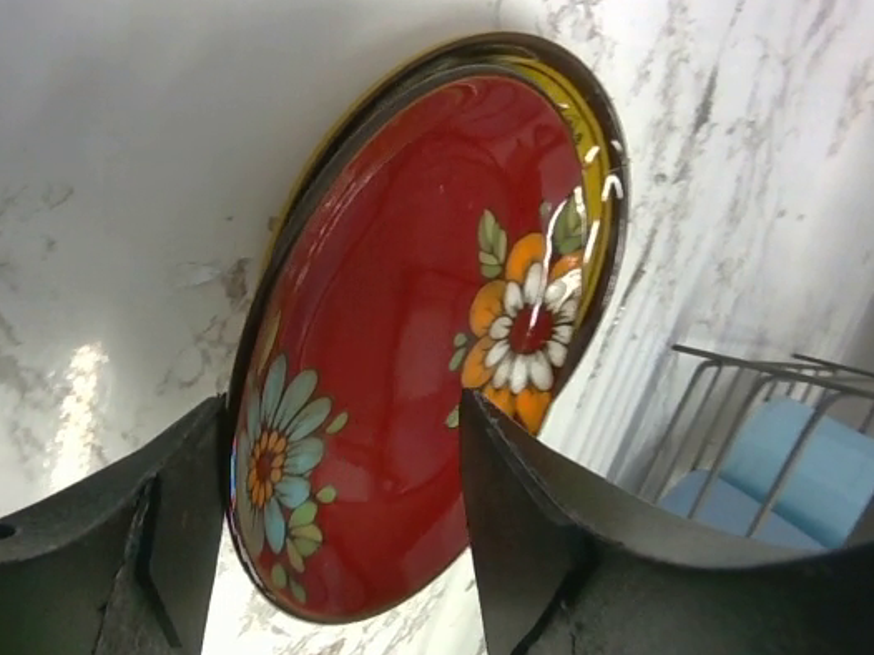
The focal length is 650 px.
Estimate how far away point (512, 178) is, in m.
0.201
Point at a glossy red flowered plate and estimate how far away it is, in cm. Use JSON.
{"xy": [424, 306], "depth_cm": 19.6}
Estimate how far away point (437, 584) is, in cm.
29.5
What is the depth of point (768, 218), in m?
0.344
